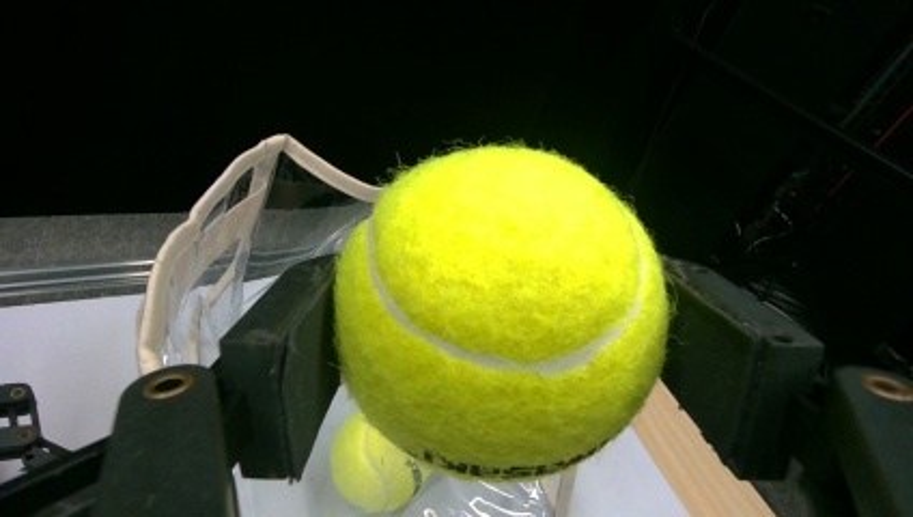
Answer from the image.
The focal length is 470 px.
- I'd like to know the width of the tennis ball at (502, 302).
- about 5.0 centimeters
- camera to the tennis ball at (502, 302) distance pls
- about 5.6 centimeters
